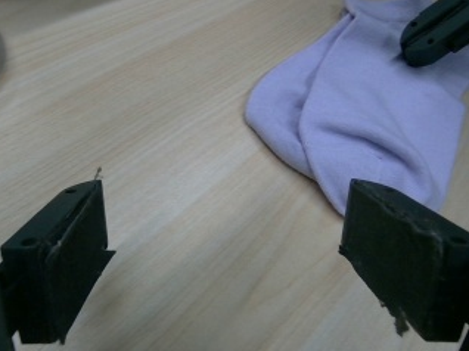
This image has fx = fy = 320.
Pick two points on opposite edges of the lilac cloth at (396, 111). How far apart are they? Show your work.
Real span: about 10.6 cm
Edges: (318, 39), (453, 164)
Span in the image = sqrt((453 - 318)^2 + (164 - 39)^2) = 184 px
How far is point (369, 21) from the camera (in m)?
0.209
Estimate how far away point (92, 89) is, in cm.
15.5
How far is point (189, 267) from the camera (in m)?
0.120
